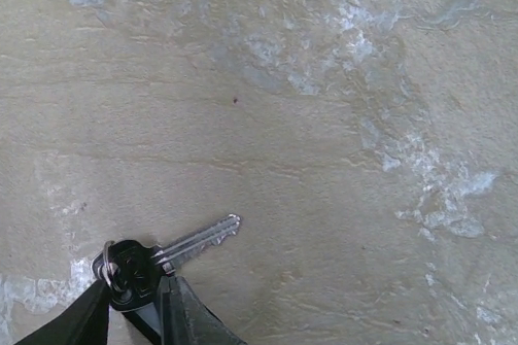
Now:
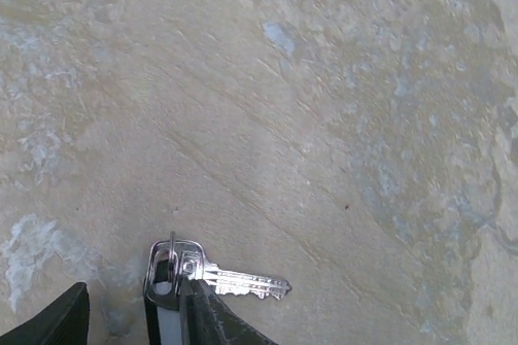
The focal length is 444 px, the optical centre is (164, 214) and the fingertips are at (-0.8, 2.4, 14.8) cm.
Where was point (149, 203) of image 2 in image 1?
[61, 214]
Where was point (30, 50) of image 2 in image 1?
out of view
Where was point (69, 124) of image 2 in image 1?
out of view
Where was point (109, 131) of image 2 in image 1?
out of view
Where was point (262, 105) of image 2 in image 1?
[104, 65]
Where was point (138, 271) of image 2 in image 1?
[84, 276]
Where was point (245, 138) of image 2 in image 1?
[106, 104]
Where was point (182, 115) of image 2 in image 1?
[45, 123]
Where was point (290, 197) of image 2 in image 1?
[177, 128]
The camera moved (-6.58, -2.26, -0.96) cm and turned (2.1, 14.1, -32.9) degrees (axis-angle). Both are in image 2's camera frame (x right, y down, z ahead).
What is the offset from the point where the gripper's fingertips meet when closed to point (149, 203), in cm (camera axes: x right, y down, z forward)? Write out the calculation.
In image 1: (61, 214)
Lens distortion: small
Corrected for the turn = (61, 214) rotated by (-2.1, -14.1, 32.9) degrees = (-43, 137)
Disparity in x = -43 − 149 = -192 px
Pixels from centre = -43 − 164 = -207 px
Depth = (focal length × move right − pixels from centre × move ahead) ÷ disparity = (444 × (-6.58) − (-207) × (-0.96)) ÷ (-192) = (-2921.52 − 198.72) ÷ (-192) = -3120.24 ÷ (-192) = 16.3 cm
Right of the camera = (x − centre x) × depth ÷ focal length = (149 − 164) × 16.3 ÷ 444 = -0.6 cm
Down from the camera = (y − centre y) × depth ÷ focal length = (203 − 214) × 16.3 ÷ 444 = -0.4 cm
Offset = (right, down, depth) − fingertips = (-0.6, -0.4, 16.3) − (-0.8, 2.4, 14.8) = (0.2, -2.8, 1.5) cm
Between the fingers? no
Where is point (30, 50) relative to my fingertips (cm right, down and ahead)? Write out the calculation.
In image 1: out of view, so can't triangulate
Depth ≈ 16.3 cm
Right of the camera = (x − centre x) × depth ÷ focal length = (30 − 164) × 16.3 ÷ 444 = -4.9 cm
Down from the camera = (y − centre y) × depth ÷ focal length = (50 − 214) × 16.3 ÷ 444 = -6.0 cm
Offset = (right, down, depth) − fingertips = (-4.9, -6.0, 16.3) − (-0.8, 2.4, 14.8) = (-4.1, -8.4, 1.5) cm
Between the fingers? no
